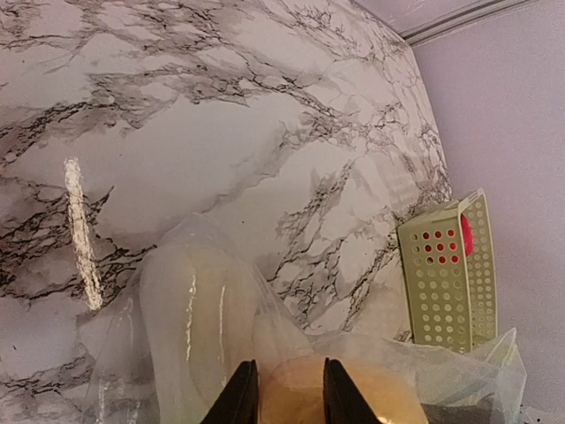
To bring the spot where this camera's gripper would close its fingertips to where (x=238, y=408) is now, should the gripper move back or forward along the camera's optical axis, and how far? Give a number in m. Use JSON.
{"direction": "back", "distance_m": 0.029}

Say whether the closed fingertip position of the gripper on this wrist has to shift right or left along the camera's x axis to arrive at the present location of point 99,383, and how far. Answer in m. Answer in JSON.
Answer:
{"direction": "left", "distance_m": 0.100}

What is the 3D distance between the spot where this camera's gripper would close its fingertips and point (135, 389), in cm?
10.2

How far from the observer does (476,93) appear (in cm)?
50.5

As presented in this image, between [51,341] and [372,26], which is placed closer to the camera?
[51,341]

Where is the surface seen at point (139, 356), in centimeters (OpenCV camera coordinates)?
(-8.1, 7.5, 13.7)

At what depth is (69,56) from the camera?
0.410 ft

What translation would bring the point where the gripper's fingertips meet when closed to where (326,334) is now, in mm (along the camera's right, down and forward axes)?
(31, 44, 143)

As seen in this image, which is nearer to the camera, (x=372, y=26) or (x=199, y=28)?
(x=199, y=28)

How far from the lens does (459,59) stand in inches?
20.15

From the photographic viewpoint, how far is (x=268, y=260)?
0.208 meters

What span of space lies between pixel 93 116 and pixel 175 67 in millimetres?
67

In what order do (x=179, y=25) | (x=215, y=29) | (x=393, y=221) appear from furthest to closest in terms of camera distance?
1. (x=393, y=221)
2. (x=215, y=29)
3. (x=179, y=25)

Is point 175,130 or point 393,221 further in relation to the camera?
point 393,221

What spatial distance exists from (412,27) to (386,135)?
380 millimetres

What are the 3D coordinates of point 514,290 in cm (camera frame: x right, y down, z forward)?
(48.7, 15.5, 50.2)

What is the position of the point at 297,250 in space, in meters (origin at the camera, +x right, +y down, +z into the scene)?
(0.008, 0.025, 0.228)

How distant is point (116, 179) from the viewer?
0.470 feet

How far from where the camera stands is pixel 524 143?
17.82 inches

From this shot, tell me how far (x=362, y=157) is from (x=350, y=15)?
0.241 m

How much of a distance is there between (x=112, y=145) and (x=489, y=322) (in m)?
0.590

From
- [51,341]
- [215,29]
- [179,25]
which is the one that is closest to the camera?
[51,341]

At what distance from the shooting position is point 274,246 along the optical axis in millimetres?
213

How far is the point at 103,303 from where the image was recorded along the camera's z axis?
0.426 ft

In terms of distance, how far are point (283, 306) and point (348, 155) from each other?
0.165 meters

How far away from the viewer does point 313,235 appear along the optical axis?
0.796ft

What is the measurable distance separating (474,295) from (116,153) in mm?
553
